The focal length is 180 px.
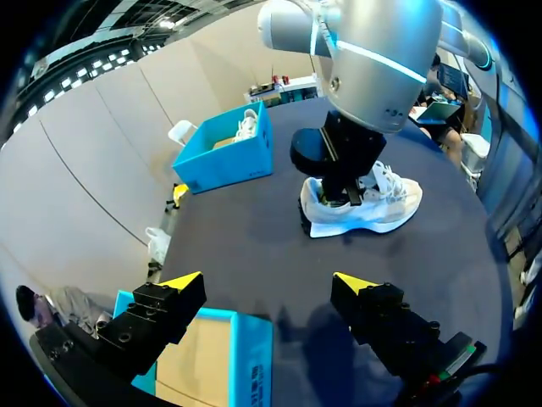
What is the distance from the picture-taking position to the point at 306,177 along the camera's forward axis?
19.51 inches

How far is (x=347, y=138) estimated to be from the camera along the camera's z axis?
17.8 centimetres

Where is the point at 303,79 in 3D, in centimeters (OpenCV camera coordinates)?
(37.6, -139.9, 156.0)

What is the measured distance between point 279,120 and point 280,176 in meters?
0.428

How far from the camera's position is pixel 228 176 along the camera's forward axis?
55.5 centimetres

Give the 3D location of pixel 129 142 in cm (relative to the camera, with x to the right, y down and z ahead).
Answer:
(-147.8, -69.1, 138.4)

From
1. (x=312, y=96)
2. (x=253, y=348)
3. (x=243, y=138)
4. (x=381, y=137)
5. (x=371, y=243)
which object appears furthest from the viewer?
(x=312, y=96)

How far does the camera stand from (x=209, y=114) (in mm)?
2384

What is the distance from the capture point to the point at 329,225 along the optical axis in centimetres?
34.2

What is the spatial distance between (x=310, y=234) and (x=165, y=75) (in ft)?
8.740

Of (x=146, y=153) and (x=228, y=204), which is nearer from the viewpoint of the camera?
(x=228, y=204)

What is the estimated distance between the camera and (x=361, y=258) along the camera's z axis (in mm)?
310

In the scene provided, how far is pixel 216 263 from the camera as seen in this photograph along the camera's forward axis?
1.325 feet

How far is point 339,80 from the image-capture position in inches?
5.10

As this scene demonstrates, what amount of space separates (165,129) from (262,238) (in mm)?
2390

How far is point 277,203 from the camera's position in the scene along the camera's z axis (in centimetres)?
46.8

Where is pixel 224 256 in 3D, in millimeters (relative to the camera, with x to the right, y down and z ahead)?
(-106, 116, 410)

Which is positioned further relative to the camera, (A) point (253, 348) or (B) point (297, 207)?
(B) point (297, 207)

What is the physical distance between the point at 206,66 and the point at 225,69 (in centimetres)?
30.9

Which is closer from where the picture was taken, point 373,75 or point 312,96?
point 373,75

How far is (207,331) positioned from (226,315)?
185 mm

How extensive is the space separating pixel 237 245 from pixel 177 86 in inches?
100.48

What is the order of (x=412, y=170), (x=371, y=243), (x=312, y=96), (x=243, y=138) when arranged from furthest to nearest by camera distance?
(x=312, y=96), (x=243, y=138), (x=412, y=170), (x=371, y=243)
